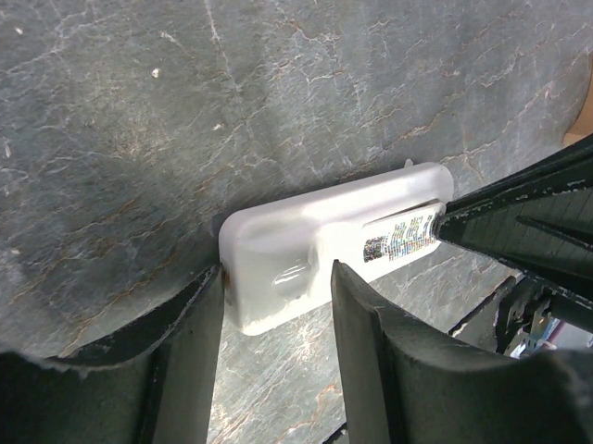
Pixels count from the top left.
Input: Calculate the distance from the spot at (87, 170) to the spot at (16, 91). I need it in centimetres.
Output: 2.6 cm
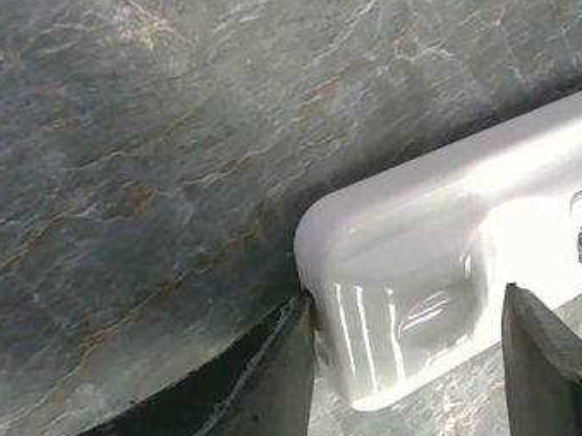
Input: Calculate the distance from the spot at (385, 163) to the spot at (177, 337). I need it in centimetres.
Output: 5.2 cm
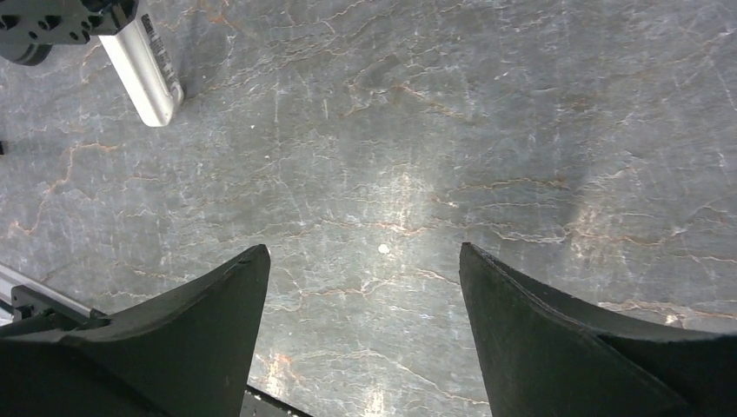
Input: Calculate the distance from the spot at (369, 66) to the spot at (435, 173). I need it in centimetres.
Output: 8.0 cm
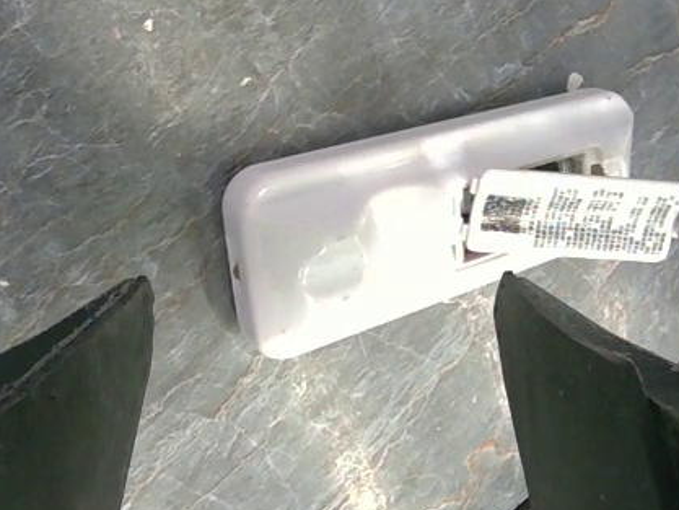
Input: Calculate the distance from the spot at (438, 276) to the spot at (87, 313). I need it in centimetres.
Output: 9.5 cm
